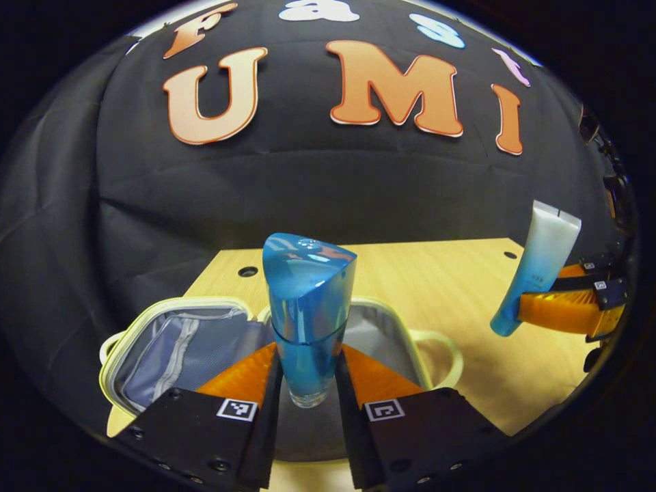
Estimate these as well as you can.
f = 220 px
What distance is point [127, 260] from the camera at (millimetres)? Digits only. 549
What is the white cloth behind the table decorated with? The cloth is black; it has colourful letters.
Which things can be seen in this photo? Blue container, blue and white tube, open case, wooden table, orange-fingered grippers, black cloth, letters
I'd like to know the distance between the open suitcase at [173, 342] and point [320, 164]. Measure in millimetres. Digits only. 556
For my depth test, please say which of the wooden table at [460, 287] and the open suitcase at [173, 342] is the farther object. wooden table
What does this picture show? A gripper with orange fingers holds a blue container over an open case on a wooden table, while another gripper at the right holds a blue and white tube in front of a black cloth with letters on it.
